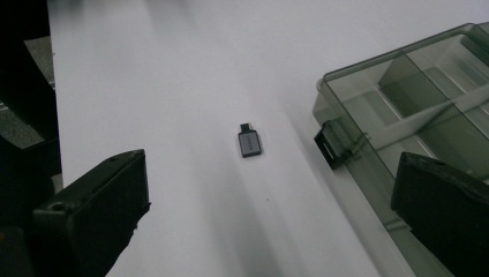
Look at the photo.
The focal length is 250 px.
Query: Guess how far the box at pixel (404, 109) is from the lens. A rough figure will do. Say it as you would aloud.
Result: nineteen centimetres
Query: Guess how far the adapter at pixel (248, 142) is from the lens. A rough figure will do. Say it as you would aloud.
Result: eighteen centimetres
